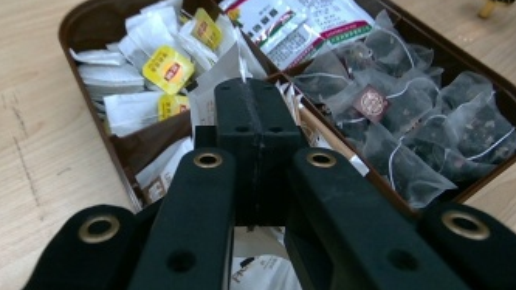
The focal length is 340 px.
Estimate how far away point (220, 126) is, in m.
0.089
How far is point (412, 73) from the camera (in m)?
0.235
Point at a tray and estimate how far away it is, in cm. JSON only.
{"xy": [93, 24], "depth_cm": 26.1}
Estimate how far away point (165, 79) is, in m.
0.239
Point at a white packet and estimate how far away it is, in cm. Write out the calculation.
Pixel: (132, 109)
Edges: (107, 116), (156, 111)
Apparent span = √((156 - 107)² + (116 - 111)²) = 49 px
Real span ≈ 3.1 cm
Depth = focal length · real span / apparent span = 340 · 3.1 / 49 = 21.5 cm
